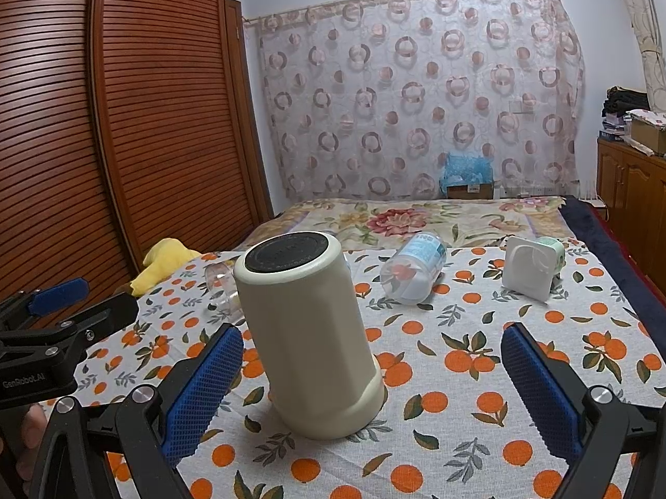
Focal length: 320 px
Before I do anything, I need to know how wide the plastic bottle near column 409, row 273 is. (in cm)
About 5.2 cm
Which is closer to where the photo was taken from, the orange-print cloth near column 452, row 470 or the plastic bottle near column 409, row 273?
The orange-print cloth
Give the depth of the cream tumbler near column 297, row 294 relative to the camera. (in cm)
About 16.4 cm
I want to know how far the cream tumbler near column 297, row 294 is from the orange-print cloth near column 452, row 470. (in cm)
About 15.2 cm
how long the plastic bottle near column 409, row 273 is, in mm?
About 90 mm
